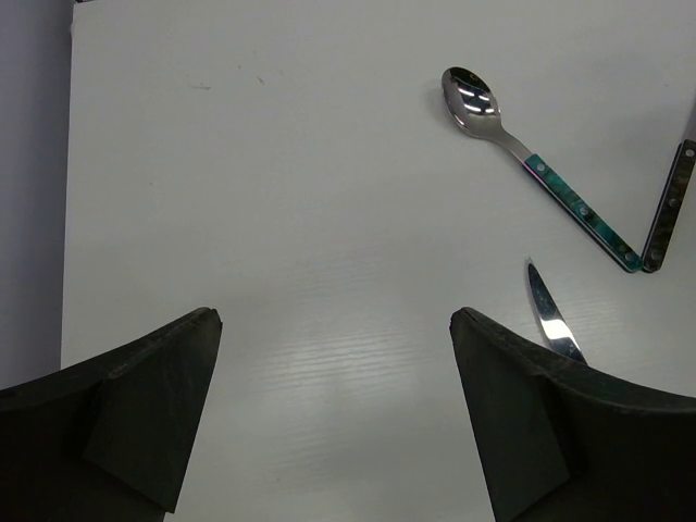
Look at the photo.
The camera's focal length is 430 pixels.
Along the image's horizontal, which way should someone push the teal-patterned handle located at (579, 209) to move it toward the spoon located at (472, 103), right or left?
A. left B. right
A
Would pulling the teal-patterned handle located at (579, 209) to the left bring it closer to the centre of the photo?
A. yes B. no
A
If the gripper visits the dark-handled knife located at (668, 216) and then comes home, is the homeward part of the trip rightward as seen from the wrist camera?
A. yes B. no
B
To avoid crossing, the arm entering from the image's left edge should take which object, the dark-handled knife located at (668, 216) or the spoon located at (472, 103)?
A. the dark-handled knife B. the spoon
B
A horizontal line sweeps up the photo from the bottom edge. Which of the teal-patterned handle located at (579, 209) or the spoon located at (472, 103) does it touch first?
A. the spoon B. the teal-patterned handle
B
